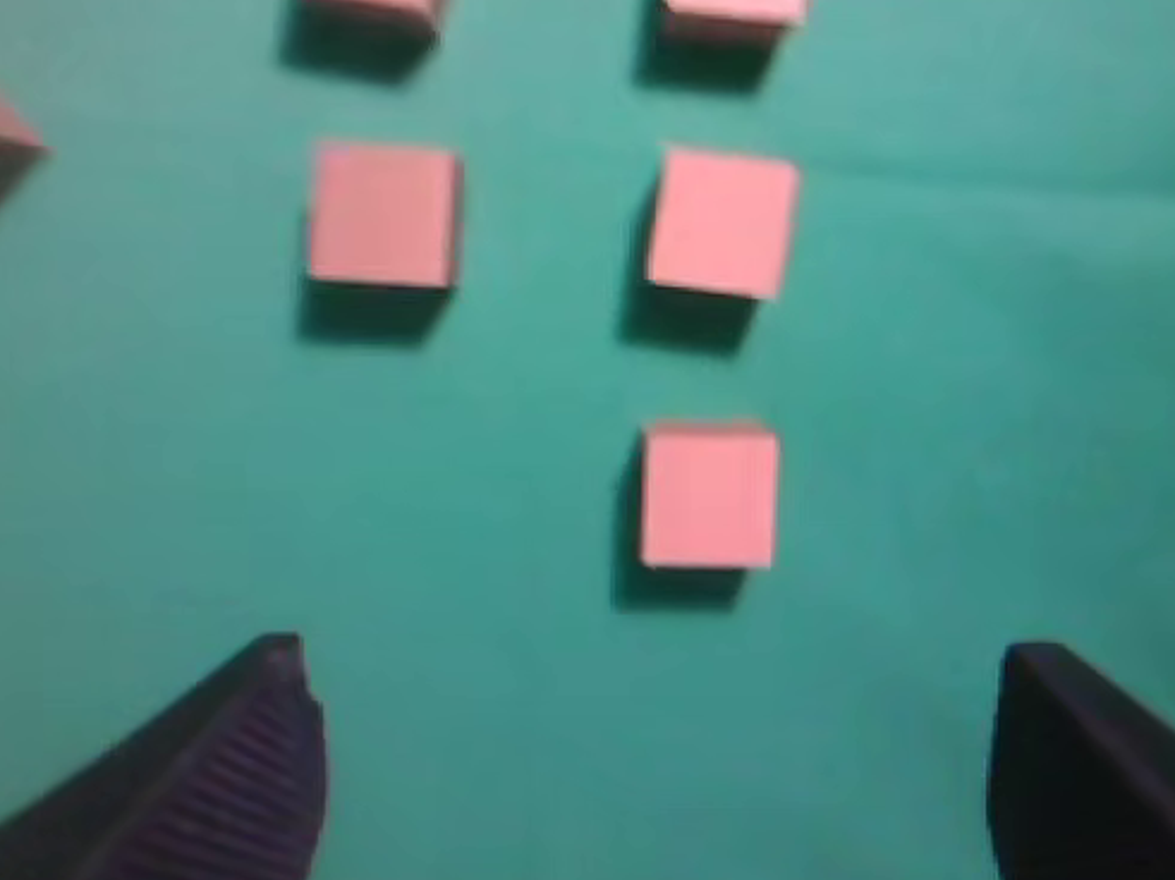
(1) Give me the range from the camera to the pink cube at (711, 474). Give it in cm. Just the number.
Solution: 26.0
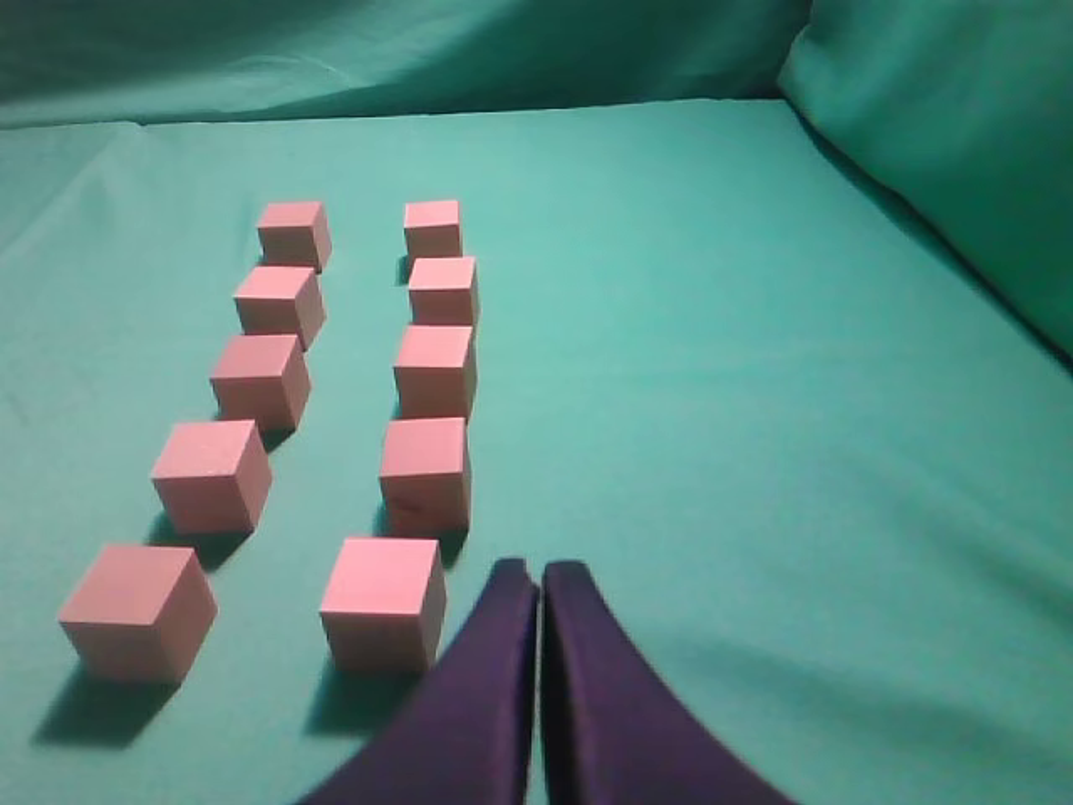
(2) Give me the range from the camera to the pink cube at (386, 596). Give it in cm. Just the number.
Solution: 24.0
